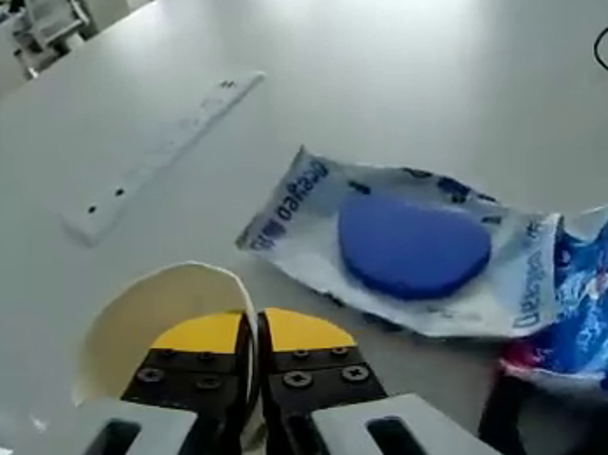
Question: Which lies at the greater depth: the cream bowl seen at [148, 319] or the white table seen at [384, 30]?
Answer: The farther one is the white table.

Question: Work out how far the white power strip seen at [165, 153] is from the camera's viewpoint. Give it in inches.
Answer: It's roughly 14.3 in from the lens.

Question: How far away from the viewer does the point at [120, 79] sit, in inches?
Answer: The camera is 20.1 in from the point at [120, 79].

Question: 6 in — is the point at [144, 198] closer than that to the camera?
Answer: no

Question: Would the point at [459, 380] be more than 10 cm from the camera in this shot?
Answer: yes

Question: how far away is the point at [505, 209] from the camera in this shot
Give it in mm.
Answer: It's about 244 mm away.

